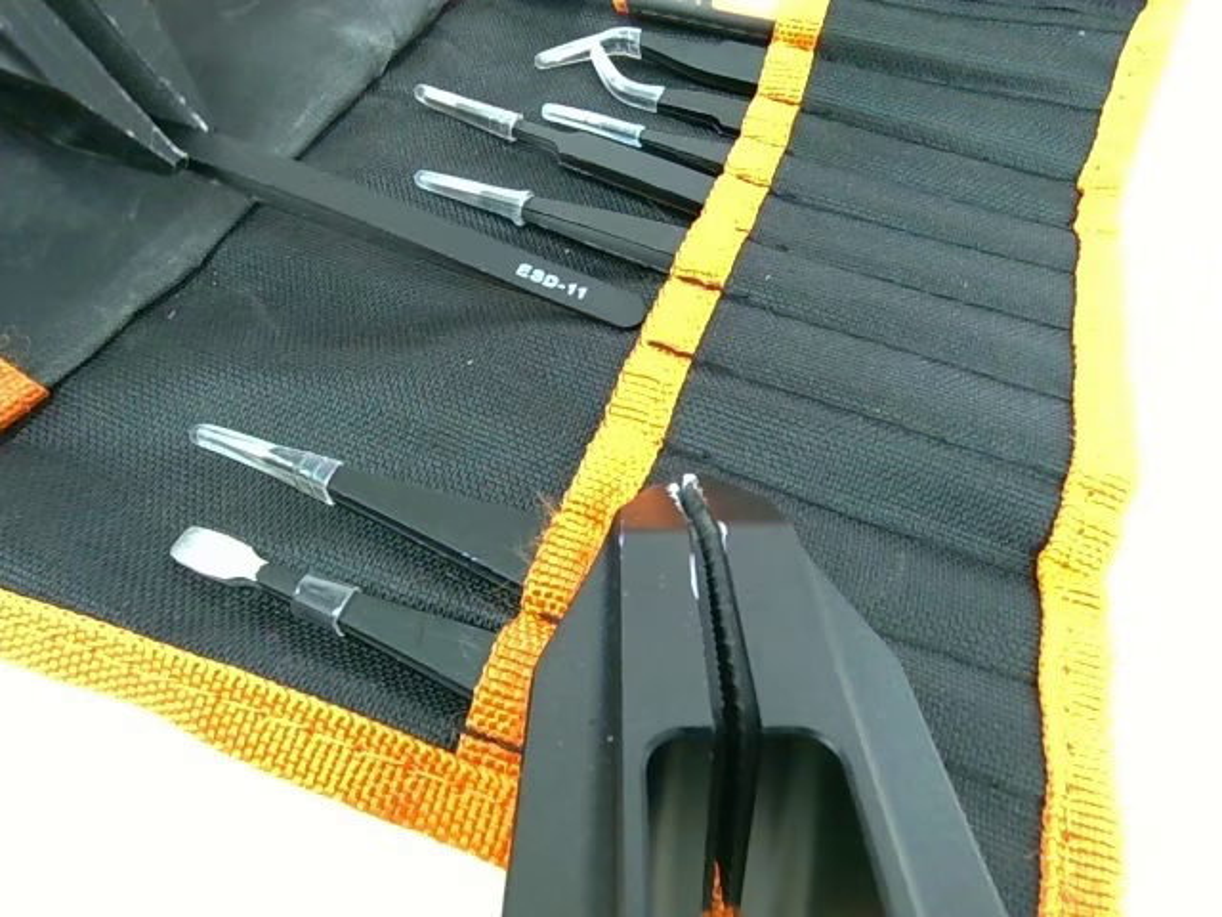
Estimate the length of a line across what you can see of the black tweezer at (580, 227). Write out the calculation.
Actual size ~ 5.2 cm
Edge pixels: (431, 192), (676, 250)
Apparent size = sqrt((676 - 431)**2 + (250 - 192)**2) = 252 px
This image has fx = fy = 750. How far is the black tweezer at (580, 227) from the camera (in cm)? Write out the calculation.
Distance = focal length * actual size / apparent size = 750 * 5.2 / 252 = 15.5 cm
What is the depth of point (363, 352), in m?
0.128
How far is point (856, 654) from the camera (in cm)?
6.4
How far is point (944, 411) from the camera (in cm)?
12.2
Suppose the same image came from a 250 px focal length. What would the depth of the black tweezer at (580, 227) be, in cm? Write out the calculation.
Distance = focal length * actual size / apparent size = 250 * 5.2 / 252 = 5.2 cm
